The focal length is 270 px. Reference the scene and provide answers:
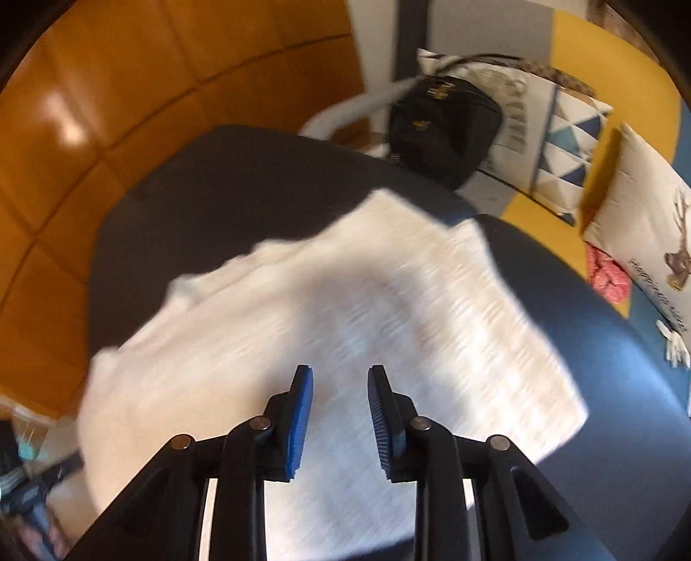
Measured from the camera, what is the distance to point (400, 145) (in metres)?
0.503

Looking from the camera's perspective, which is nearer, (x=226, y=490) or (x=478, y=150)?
(x=226, y=490)

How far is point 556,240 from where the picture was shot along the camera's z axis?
430 millimetres

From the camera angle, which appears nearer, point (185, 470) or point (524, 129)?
point (185, 470)

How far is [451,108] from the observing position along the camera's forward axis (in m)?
0.405

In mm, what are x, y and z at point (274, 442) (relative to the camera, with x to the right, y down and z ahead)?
(-22, 46, 74)

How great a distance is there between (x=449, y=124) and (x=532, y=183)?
0.676 feet

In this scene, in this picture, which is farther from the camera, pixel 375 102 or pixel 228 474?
pixel 375 102

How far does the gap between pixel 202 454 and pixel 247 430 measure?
0.019 metres

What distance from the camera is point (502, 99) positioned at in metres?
0.343

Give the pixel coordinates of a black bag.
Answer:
(441, 130)

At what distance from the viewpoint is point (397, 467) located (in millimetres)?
65

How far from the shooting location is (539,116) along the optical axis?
0.308m

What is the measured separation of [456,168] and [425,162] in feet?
0.222

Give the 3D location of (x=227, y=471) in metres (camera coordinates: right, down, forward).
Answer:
(-0.031, 0.046, 0.056)

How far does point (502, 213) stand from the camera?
0.490m

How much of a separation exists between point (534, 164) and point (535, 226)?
0.454 ft

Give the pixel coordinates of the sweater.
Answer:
(346,311)

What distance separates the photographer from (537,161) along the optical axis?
370 millimetres
